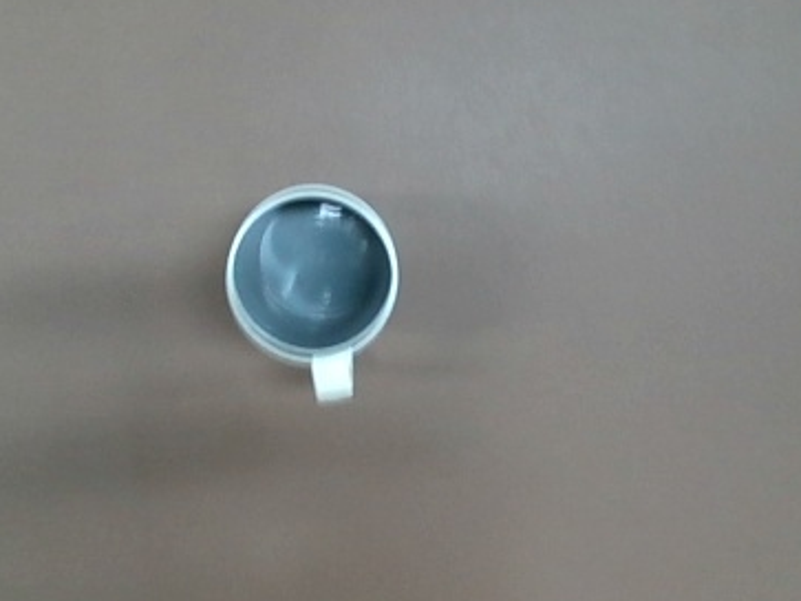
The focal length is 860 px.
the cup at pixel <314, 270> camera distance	49.4 cm
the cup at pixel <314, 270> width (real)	8.9 cm
